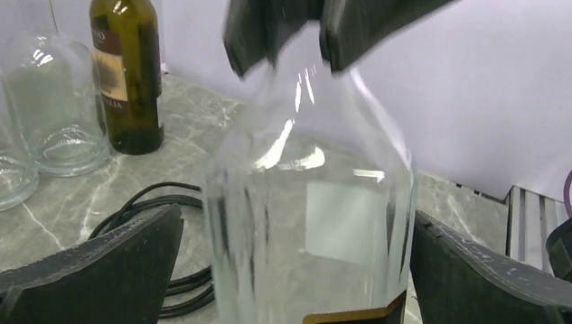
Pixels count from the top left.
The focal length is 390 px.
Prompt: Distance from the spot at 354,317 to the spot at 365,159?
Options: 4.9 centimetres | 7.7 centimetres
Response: 4.9 centimetres

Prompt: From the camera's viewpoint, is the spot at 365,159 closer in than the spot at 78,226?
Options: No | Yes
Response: Yes

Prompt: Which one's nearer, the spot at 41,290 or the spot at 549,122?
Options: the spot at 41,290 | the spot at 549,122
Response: the spot at 41,290

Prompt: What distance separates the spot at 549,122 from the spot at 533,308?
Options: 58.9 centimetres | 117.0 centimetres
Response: 58.9 centimetres

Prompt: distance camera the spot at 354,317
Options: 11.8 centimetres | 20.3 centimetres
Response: 11.8 centimetres

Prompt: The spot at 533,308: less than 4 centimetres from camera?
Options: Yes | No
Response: No

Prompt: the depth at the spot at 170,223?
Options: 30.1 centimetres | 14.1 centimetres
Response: 14.1 centimetres

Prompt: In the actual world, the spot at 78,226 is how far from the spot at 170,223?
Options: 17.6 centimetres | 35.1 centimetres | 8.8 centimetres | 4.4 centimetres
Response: 35.1 centimetres

